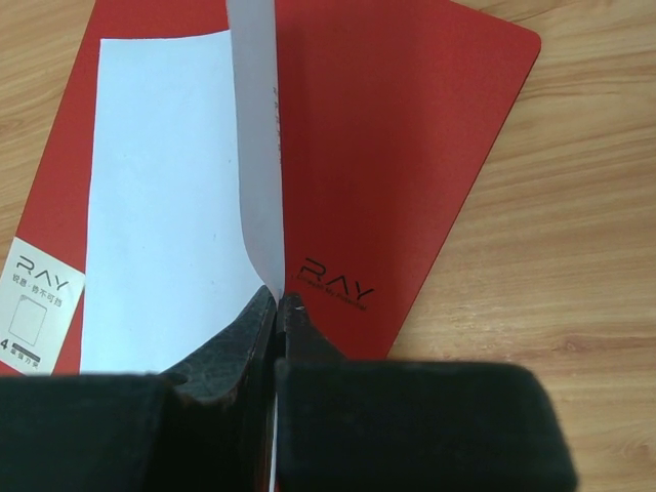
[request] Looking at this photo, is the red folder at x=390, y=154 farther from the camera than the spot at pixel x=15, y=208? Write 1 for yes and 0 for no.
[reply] 0
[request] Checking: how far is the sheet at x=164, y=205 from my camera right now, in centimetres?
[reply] 24.3 cm
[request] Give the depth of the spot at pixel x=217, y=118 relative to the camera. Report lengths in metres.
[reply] 0.235 m
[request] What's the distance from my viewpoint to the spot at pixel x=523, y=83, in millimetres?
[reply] 219 mm
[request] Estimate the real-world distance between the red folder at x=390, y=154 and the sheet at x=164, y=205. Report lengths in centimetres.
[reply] 12.8 cm
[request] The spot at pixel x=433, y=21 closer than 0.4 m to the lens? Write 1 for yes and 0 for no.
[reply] 1
